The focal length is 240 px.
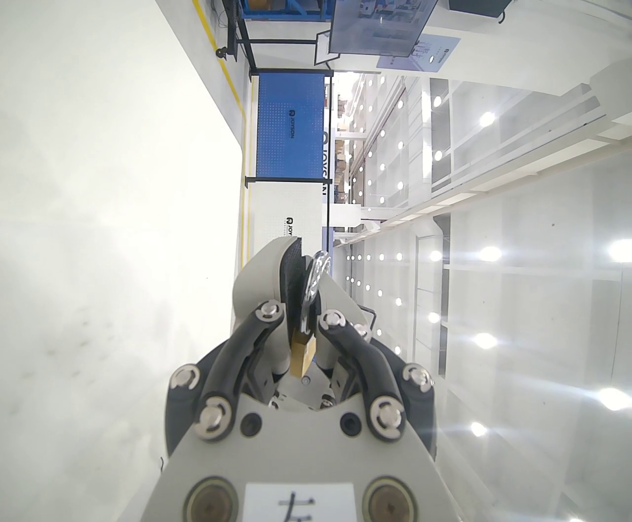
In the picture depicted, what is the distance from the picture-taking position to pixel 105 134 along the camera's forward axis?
20.3 cm

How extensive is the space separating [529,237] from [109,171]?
641.2 centimetres

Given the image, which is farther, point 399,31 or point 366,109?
point 366,109

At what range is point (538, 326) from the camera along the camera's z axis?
14.655 ft

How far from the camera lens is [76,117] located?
0.172 meters

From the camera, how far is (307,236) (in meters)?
3.232

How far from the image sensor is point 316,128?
10.255 feet

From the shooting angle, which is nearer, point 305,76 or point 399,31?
point 399,31

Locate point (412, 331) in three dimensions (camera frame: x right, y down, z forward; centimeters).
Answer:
(356.2, 234.7, 787.2)

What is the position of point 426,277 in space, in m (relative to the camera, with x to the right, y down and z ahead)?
(3.805, 0.503, 7.418)

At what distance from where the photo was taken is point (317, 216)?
3206 millimetres

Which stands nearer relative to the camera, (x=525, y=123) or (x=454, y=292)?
(x=525, y=123)

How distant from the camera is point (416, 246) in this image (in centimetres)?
750.1

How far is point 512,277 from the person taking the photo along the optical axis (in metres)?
4.963

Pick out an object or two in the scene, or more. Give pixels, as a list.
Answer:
- lock (301, 355)

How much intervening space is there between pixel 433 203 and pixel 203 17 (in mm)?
6097

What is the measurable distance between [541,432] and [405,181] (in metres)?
6.839

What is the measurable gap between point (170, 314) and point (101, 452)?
0.560 ft
